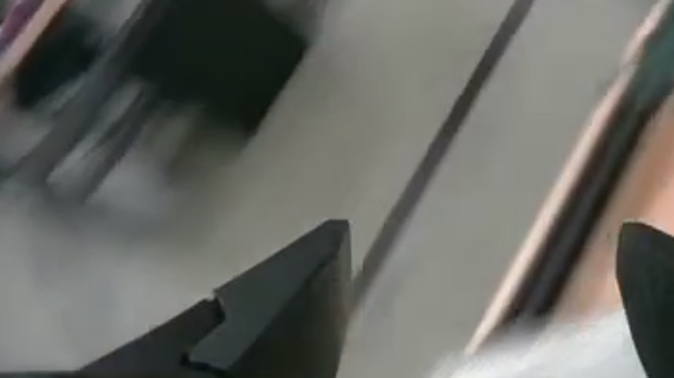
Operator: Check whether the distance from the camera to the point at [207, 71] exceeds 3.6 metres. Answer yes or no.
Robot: no
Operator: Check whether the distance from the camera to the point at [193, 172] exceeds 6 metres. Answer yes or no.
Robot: no
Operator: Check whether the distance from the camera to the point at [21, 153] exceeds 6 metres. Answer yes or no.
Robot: no
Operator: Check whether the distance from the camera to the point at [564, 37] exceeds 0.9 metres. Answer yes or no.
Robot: yes
